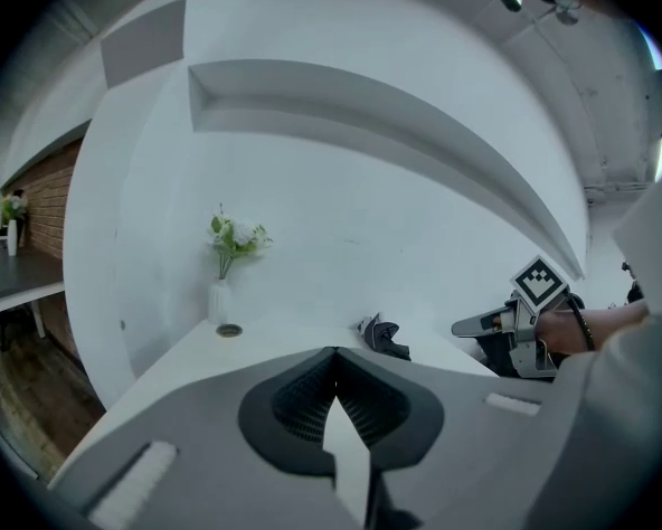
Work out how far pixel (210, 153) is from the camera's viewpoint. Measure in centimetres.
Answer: 39.9 cm.
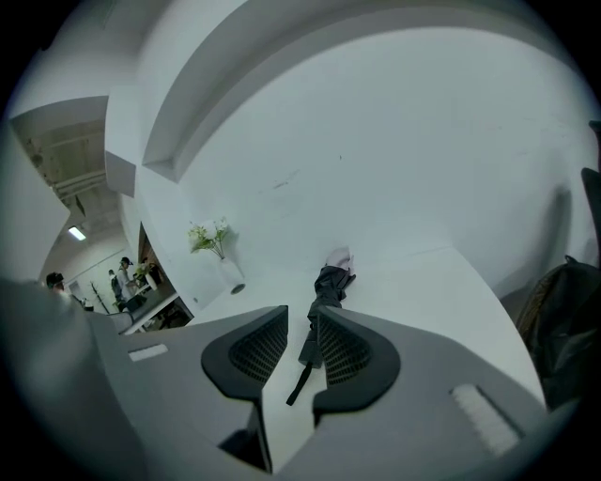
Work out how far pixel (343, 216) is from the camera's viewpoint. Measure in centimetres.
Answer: 34.1 cm.
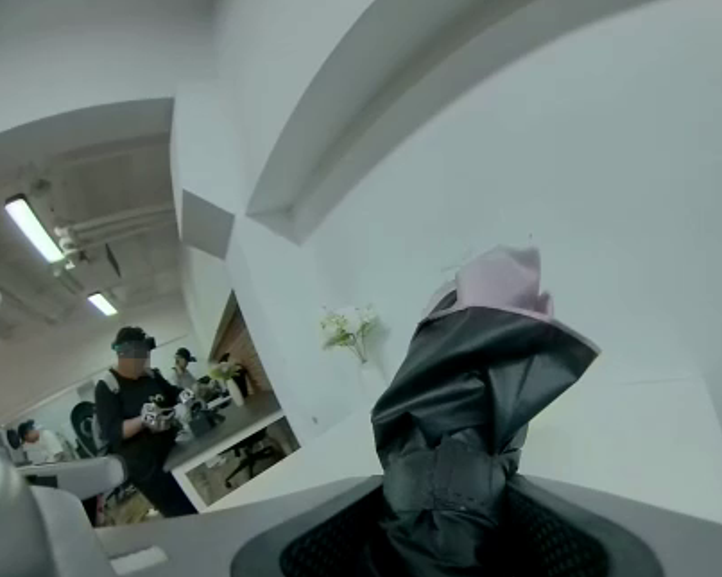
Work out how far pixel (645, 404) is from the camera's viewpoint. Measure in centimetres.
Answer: 20.8 cm.
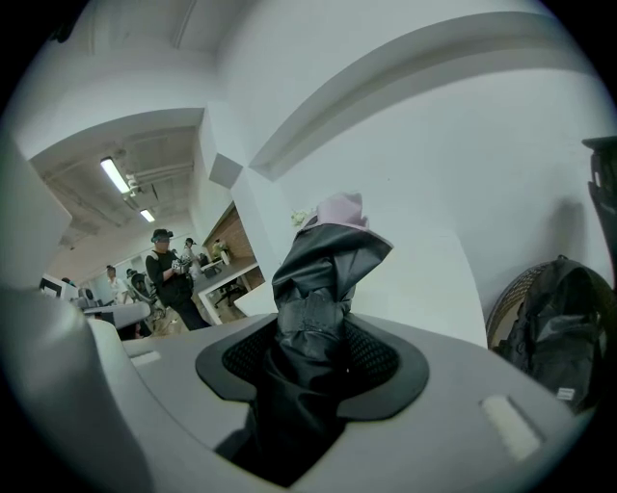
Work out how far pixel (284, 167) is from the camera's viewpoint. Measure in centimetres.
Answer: 89.3 cm.
